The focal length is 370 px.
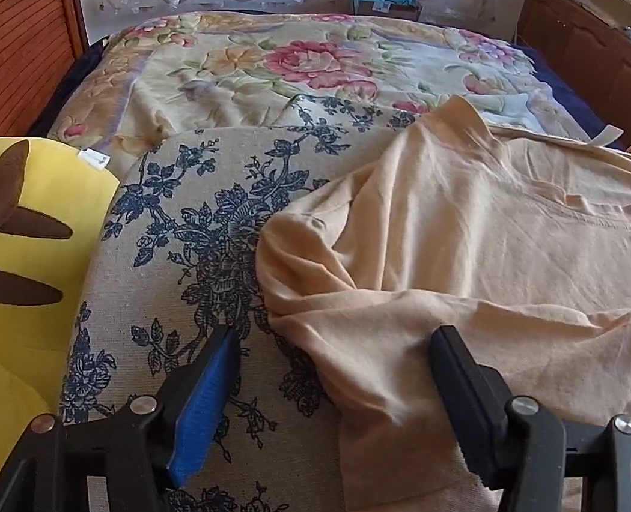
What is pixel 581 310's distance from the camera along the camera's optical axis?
0.426 ft

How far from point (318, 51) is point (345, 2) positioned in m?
0.98

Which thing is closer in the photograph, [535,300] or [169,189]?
[535,300]

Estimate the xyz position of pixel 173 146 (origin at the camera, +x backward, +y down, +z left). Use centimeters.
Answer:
(-18.3, -5.8, 7.6)

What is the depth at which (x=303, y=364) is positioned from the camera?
0.399 ft

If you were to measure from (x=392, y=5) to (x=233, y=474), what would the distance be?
180.1 cm

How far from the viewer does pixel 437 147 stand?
17.6 centimetres

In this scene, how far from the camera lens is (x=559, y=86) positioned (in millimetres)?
933

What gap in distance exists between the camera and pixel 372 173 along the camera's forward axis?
158 mm

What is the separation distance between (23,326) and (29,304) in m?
0.02

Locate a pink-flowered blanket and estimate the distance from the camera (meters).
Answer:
[297, 79], 0.741 meters

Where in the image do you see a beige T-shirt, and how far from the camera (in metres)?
[525, 259], 0.147 metres

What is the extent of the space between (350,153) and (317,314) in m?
0.11

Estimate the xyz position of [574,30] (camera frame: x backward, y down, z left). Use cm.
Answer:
(-121.9, -108.8, -124.1)

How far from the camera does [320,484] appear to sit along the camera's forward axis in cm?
9.8

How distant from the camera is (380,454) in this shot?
84mm

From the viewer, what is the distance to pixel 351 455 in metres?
0.09

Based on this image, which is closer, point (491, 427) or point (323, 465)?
point (491, 427)
